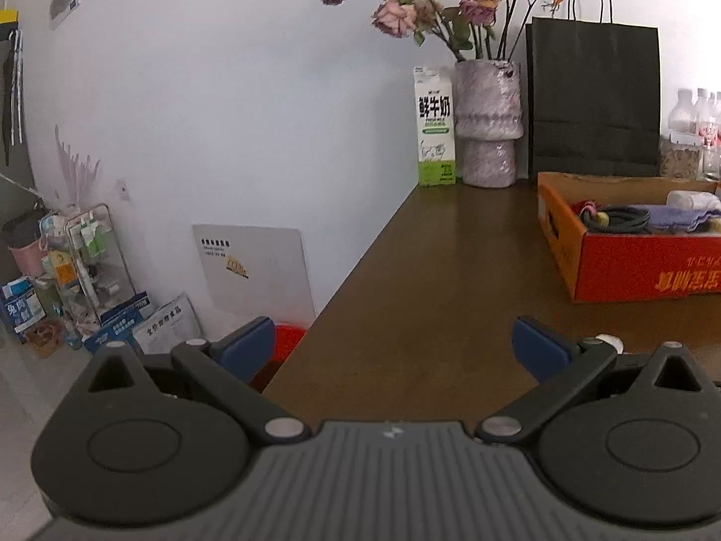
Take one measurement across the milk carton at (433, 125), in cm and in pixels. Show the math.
Actual size ≈ 6.9 cm
Opposite edges: (417, 126), (453, 125)
Size in pixels = √((453 - 417)² + (126 - 125)²) = 36 px
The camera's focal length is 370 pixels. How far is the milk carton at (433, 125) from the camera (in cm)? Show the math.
Distance from the camera = focal length · actual size / size in pixels = 370 · 6.9 / 36 = 70.9 cm
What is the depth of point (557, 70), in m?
0.58
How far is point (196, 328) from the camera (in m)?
1.25
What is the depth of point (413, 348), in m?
0.28
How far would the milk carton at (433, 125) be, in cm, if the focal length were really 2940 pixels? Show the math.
Distance from the camera = focal length · actual size / size in pixels = 2940 · 6.9 / 36 = 563.5 cm
